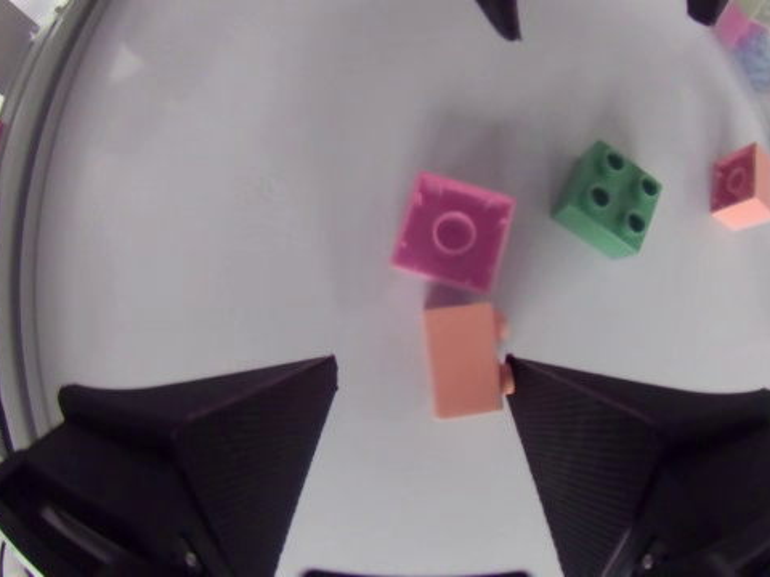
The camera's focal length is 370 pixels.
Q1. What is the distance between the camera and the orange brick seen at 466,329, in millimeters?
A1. 98 mm

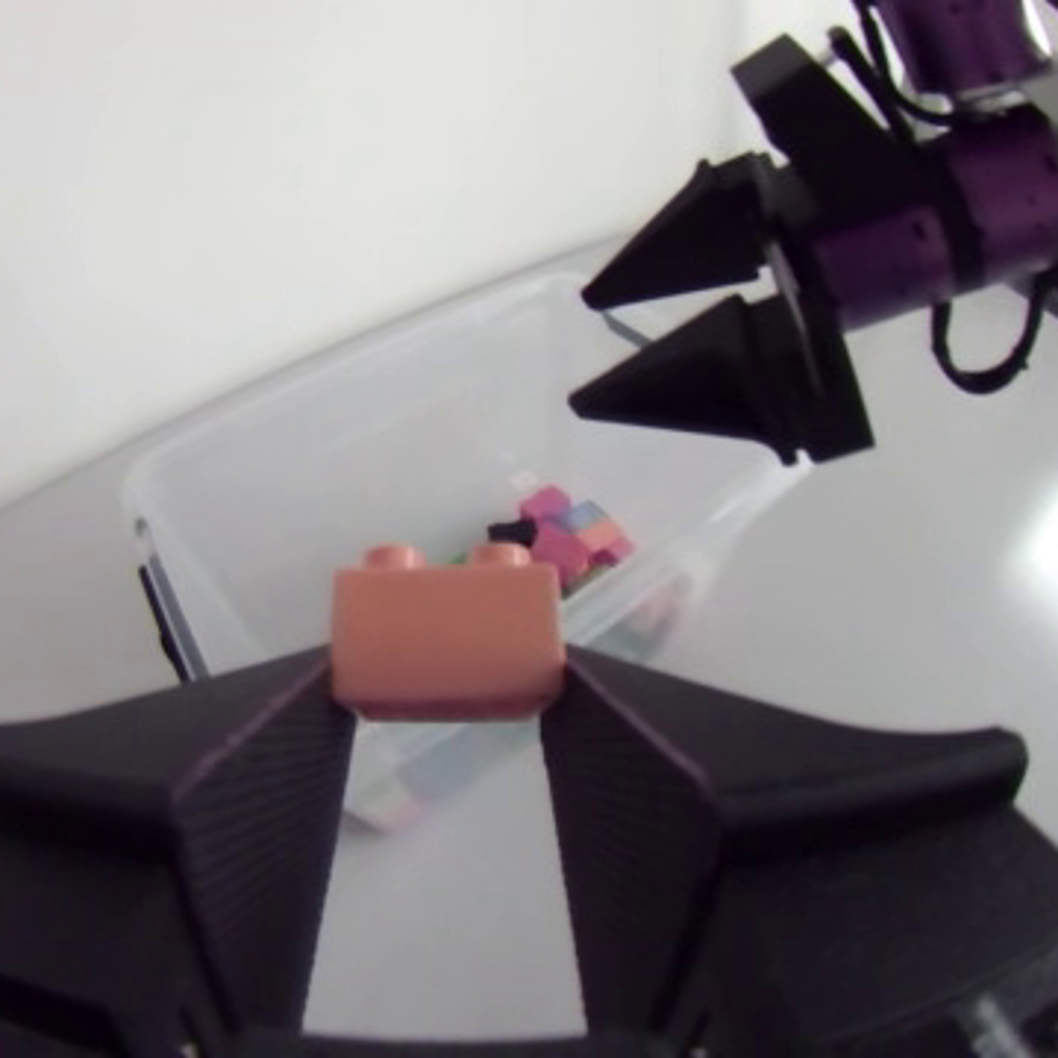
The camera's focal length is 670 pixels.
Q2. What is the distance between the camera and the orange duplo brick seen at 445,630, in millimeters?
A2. 92 mm

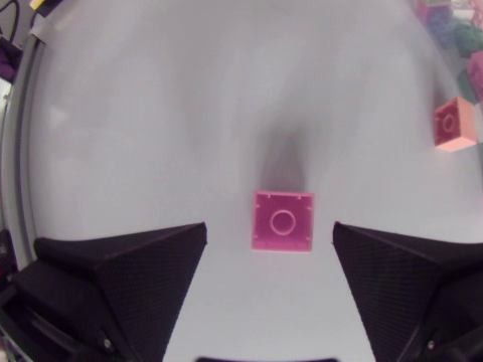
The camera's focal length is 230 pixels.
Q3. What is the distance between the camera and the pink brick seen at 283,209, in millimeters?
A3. 120 mm

